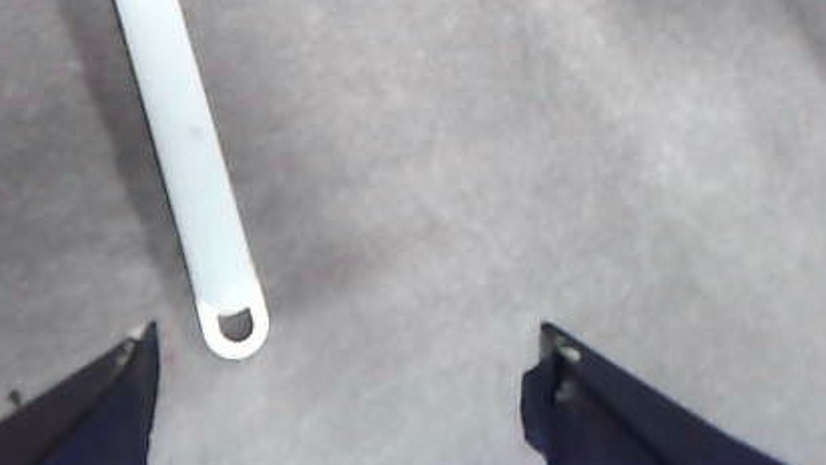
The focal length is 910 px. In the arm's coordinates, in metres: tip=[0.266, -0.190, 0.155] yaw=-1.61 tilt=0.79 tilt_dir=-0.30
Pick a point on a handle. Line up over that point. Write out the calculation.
Handle: pixel (197, 181)
Spot straight below the gripper: (224, 458)
Error right in the image: about -0.013 m
Error up in the image: about 0.076 m
Image right, in the arm's axes = (cos(yaw), sin(yaw)) = (cos(-1.61), sin(-1.61)) = (-0.039, -0.999)
Image up, in the arm's axes = (-sin(yaw), cos(yaw)) = (0.999, -0.039)
Move = error right * image right + error up * image up = -0.013 * (-0.039, -0.999) + 0.076 * (0.999, -0.039) = (0.076, 0.010) m
Target = tip + move = (0.266, -0.190) + (0.076, 0.010) = (0.342, -0.180) m
Length of the move = sqrt(0.076^2 + 0.010^2) = 0.077 m
Lined up before the move (within 0.02 m)? 0.077 >= 0.02, so no
